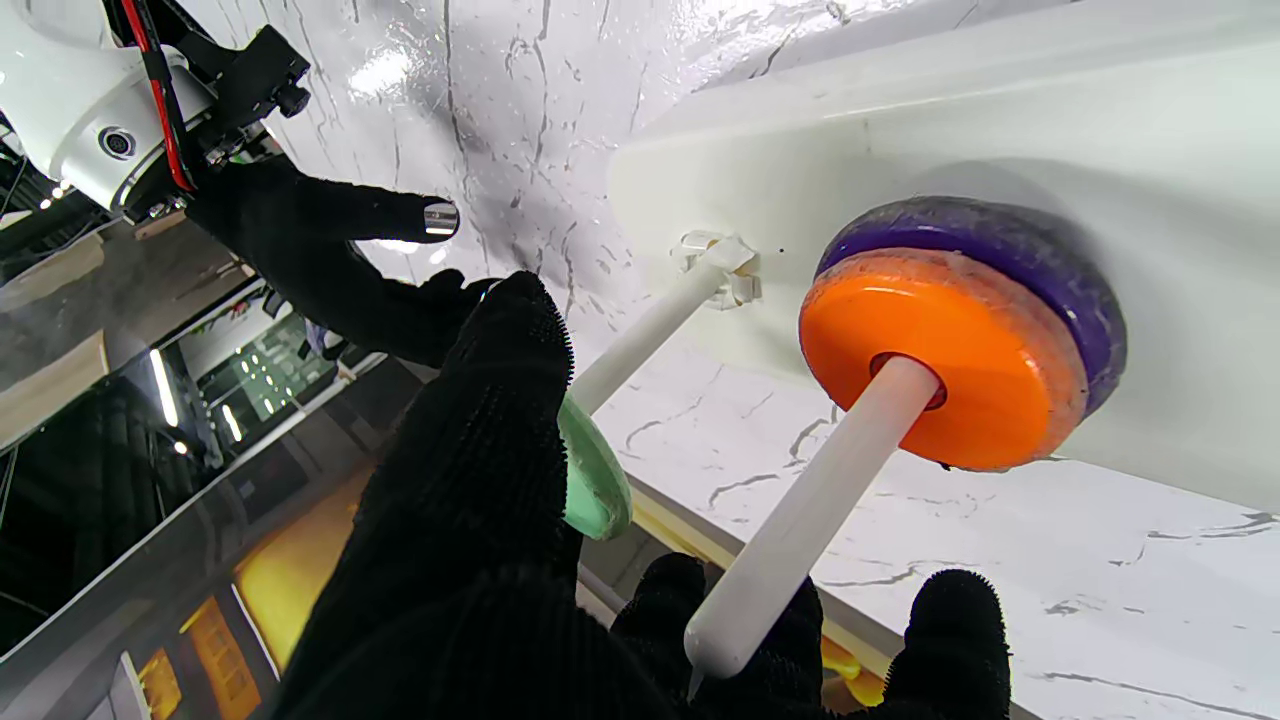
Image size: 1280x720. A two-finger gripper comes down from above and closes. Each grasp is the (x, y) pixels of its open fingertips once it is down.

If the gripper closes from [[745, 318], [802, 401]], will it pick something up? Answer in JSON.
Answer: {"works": false, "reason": "misses"}

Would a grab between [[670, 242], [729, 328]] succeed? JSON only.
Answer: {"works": true}

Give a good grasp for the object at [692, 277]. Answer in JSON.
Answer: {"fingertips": [[661, 243], [737, 325]]}

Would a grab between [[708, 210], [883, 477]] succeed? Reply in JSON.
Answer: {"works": false, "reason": "misses"}

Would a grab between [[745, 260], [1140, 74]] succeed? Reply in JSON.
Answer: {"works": false, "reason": "slips"}

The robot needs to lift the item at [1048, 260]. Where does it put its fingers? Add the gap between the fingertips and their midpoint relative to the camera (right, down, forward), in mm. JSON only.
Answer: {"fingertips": [[775, 235], [1167, 452]], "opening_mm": 77, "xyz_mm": [62, -9, 103]}

